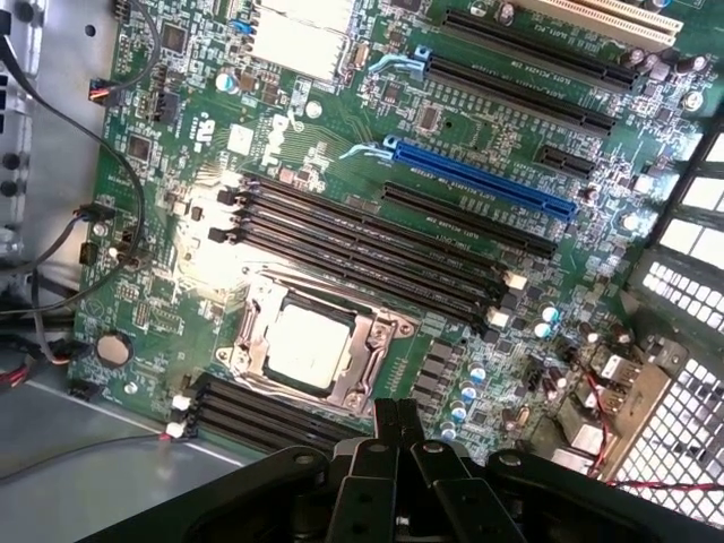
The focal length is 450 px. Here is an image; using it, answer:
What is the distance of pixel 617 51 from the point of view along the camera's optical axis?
19.4 cm

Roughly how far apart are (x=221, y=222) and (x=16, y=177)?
0.479 feet

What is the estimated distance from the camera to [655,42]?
0.594ft

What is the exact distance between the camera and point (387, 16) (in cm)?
20.2

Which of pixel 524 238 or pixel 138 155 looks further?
pixel 138 155

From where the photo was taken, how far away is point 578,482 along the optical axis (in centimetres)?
9.1

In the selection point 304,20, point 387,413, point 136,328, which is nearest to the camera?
point 387,413

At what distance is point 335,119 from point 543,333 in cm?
14.9

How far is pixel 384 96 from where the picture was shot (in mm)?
213

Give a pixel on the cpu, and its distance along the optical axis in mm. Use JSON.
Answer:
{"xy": [308, 347], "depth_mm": 245}

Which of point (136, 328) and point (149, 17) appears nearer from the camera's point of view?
point (149, 17)

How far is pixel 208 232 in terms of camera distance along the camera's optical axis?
22.3 cm

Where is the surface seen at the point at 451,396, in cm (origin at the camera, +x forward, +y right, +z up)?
(25.0, 5.1, -6.7)

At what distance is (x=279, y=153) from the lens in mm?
226

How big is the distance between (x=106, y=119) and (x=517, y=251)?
225 mm

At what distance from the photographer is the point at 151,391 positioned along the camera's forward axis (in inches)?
10.91

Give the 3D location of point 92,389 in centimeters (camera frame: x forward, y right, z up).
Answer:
(27.7, -16.9, -7.1)

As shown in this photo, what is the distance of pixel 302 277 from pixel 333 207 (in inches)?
1.69
